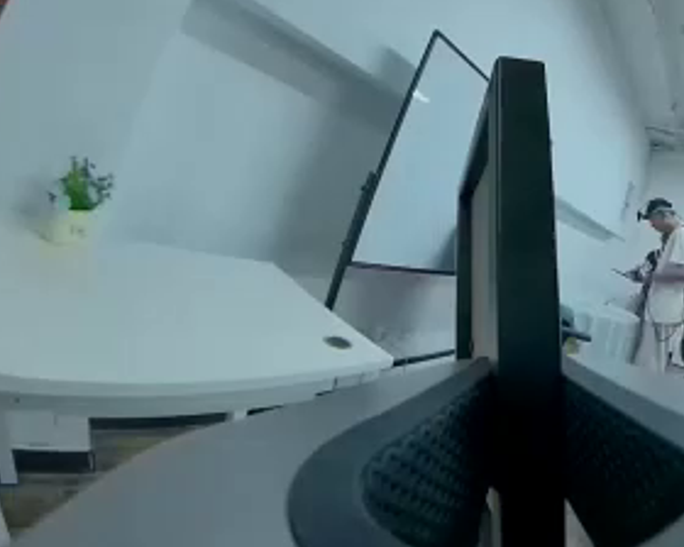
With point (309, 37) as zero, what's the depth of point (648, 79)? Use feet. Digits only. 4.1
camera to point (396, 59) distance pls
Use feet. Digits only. 4.1
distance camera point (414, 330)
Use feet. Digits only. 6.9
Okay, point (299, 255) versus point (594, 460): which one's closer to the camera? point (594, 460)
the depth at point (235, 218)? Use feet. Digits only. 4.4
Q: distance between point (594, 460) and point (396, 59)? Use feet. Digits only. 4.7
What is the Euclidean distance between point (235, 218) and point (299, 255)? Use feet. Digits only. 1.0
